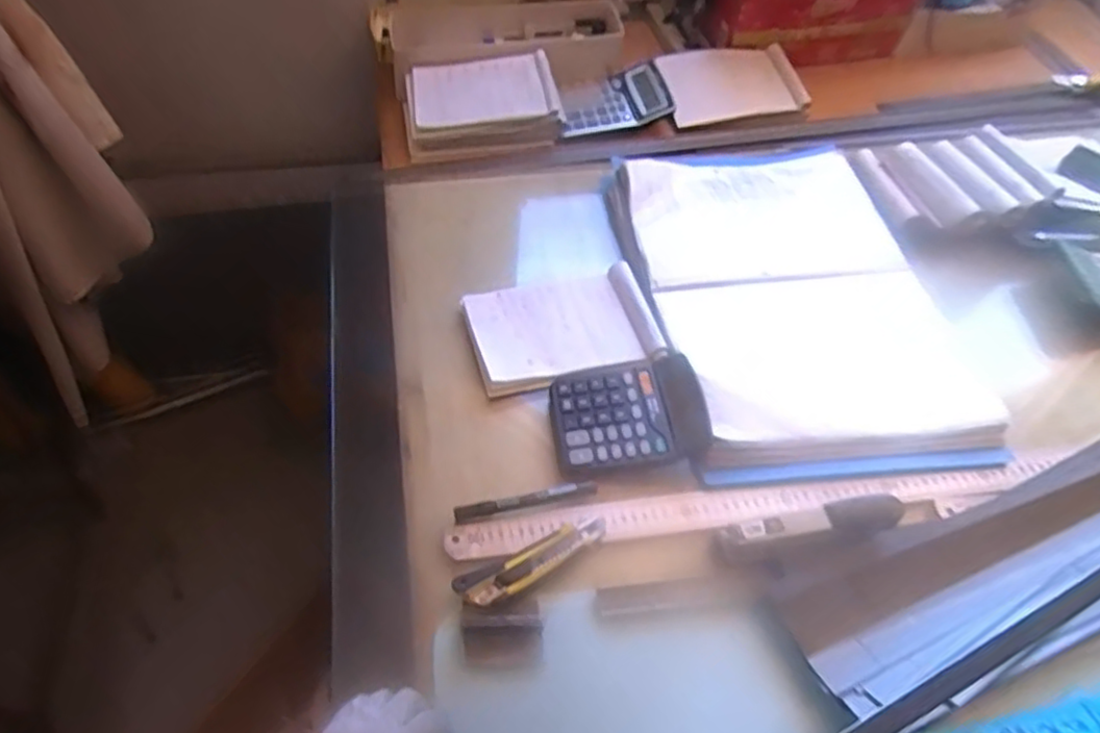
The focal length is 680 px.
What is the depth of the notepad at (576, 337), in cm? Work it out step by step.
Opposite edges: (472, 348), (650, 307)
True size parallel to the image plane: about 20.1 cm
Apparent size = sqrt((650 - 472)^2 + (348 - 307)^2) = 183 px
Depth = focal length * true size / apparent size = 680 * 20.1 / 183 = 74.7 cm
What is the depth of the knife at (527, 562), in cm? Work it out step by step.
Opposite edges: (469, 605), (602, 518)
True size parallel to the image plane: about 14.3 cm
Apparent size = sqrt((602 - 469)^2 + (605 - 518)^2) = 159 px
Depth = focal length * true size / apparent size = 680 * 14.3 / 159 = 61.2 cm
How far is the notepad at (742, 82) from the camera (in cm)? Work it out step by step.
Opposite edges: (669, 94), (797, 74)
True size parallel to the image plane: about 19.0 cm
Apparent size = sqrt((797 - 669)^2 + (94 - 74)^2) = 130 px
Depth = focal length * true size / apparent size = 680 * 19.0 / 130 = 99.4 cm
